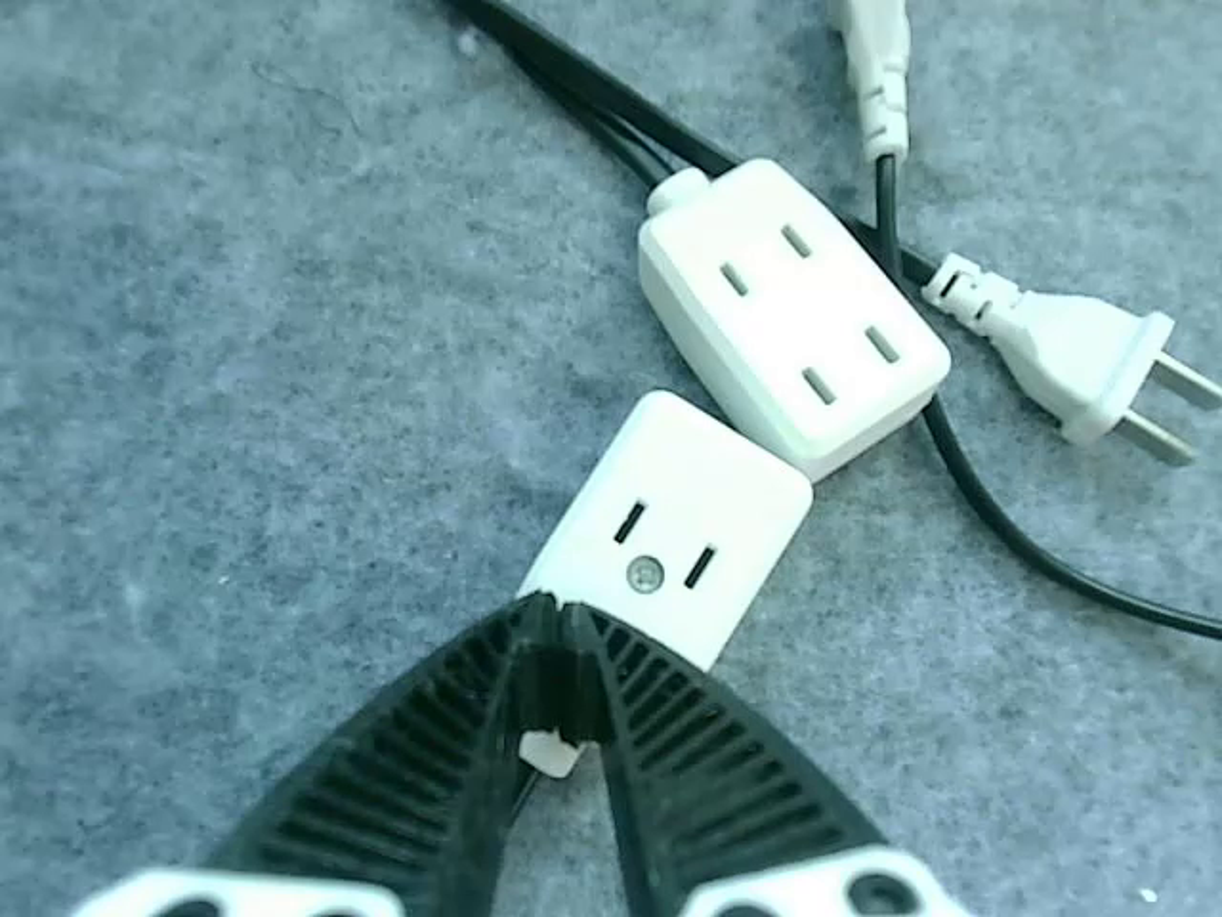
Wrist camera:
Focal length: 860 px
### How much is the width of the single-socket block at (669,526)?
2.7cm

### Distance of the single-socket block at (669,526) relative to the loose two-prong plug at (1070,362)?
7.5cm

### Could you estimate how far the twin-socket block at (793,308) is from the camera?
12.8cm

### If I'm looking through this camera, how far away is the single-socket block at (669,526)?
11.6cm

